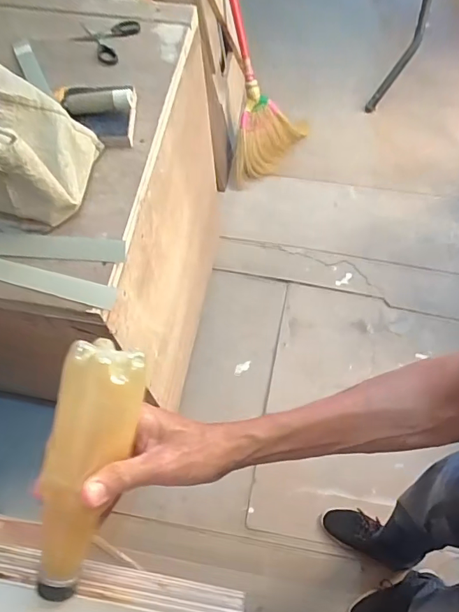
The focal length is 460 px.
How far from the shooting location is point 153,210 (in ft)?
2.946

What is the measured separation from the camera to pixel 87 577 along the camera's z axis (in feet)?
1.134

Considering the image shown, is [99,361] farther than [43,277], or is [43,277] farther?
[43,277]

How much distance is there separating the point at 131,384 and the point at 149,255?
628 millimetres

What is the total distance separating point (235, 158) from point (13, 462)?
1.354 m

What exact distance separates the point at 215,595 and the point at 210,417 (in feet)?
3.568

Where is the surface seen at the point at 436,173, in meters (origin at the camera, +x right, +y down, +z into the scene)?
(0.791, -0.475, 1.882)

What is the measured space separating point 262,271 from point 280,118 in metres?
0.592

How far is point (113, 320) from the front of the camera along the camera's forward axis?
0.772 m

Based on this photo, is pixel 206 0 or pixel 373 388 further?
pixel 206 0

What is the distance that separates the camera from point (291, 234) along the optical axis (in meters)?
1.772

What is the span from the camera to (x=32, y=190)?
2.305 feet

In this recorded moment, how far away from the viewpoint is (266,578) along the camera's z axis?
3.982 feet

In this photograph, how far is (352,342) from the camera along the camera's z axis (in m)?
1.564

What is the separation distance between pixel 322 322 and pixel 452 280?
492mm

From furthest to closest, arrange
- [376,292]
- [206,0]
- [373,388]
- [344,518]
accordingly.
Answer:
[376,292]
[206,0]
[344,518]
[373,388]

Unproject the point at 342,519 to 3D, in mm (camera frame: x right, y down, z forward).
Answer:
(329, 623, 1242)

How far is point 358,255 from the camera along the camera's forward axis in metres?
1.744

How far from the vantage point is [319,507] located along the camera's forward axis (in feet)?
4.183

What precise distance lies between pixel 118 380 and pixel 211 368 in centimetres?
123.3

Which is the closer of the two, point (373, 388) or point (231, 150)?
point (373, 388)

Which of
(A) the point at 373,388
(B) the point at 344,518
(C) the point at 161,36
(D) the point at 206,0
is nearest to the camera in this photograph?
(A) the point at 373,388

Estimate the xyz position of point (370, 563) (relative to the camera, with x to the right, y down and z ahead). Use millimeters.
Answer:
(410, 748, 1211)
